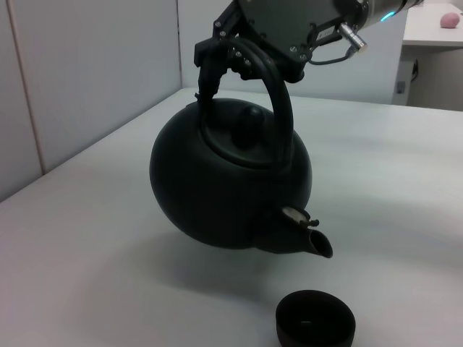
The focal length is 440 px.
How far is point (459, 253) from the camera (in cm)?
39.8
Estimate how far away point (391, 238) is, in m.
0.418
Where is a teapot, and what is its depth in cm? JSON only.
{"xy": [231, 181], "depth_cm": 30.3}
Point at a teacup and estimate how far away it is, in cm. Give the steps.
Position in the image: (315, 321)
Endpoints: (275, 318), (354, 318)
Size in pixels = 354 - 275 = 79 px
Actual size ≈ 5.1 cm
Depth = focal length × actual size / size in pixels = 440 × 5.1 / 79 = 28.4 cm
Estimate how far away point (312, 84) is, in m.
0.812
